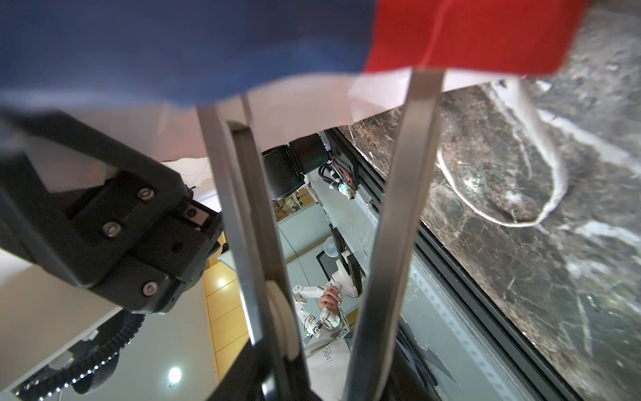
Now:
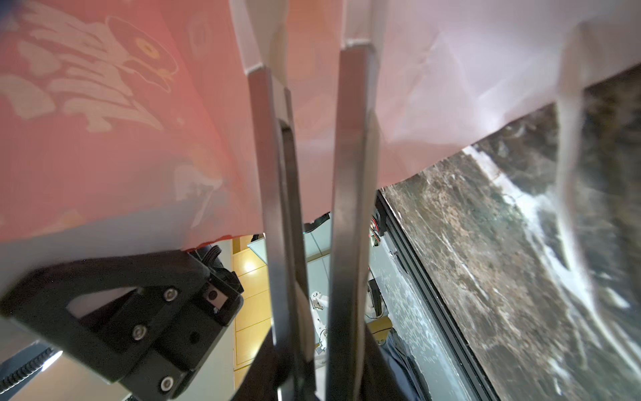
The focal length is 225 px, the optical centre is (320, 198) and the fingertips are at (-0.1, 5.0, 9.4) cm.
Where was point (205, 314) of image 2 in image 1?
[187, 225]
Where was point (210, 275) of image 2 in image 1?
[185, 195]
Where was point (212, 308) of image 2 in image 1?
[193, 223]
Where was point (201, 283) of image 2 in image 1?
[178, 197]
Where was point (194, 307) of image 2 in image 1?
[172, 219]
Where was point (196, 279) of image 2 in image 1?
[172, 184]
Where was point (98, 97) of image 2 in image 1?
out of view
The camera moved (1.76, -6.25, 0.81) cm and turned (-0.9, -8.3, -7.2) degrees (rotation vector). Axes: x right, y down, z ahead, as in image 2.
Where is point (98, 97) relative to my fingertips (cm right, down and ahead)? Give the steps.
Match in image 1: out of view, so can't triangulate
Estimated depth ≈ 9.9 cm
Right of the camera ≈ -9.8 cm
Down from the camera ≈ -4.2 cm
From the fingertips = (right, down, depth) - fingertips = (-9.8, -4.2, 9.9) - (-0.1, 5.0, 9.4) = (-9.7, -9.2, 0.5) cm
If I closed now, would that point be between the fingertips? no
